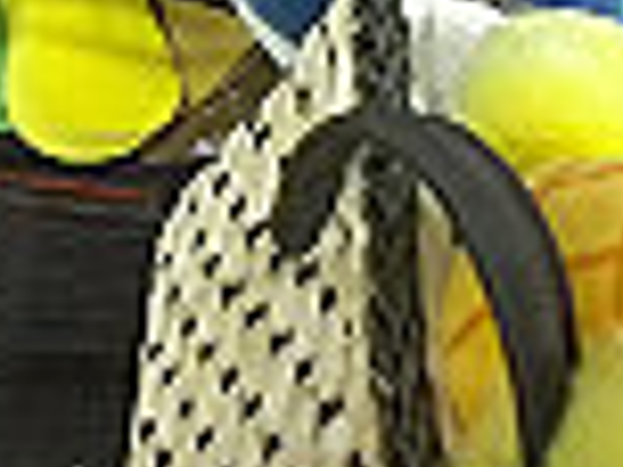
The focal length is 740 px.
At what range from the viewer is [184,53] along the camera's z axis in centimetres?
37.7

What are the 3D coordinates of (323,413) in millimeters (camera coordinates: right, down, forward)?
(3, 34, 140)

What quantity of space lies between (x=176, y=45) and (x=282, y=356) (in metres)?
0.26

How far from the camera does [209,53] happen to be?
14.56 inches

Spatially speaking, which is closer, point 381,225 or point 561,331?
point 561,331

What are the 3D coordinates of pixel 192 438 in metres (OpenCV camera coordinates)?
(-0.026, 0.047, 0.175)

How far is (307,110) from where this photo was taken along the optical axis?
0.548ft

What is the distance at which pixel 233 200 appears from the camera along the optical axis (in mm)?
184

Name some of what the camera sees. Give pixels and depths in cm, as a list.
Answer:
- cream woven basket (258, 413): 15.7 cm

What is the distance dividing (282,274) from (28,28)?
248 mm

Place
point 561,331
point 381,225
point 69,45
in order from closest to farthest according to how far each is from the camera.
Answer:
1. point 561,331
2. point 381,225
3. point 69,45

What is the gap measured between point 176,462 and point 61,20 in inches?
9.80

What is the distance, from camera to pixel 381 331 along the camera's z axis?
134mm

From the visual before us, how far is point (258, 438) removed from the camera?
15.5 cm

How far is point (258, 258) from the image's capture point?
0.17m

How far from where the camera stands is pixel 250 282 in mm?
169

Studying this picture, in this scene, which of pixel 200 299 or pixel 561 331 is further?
pixel 200 299
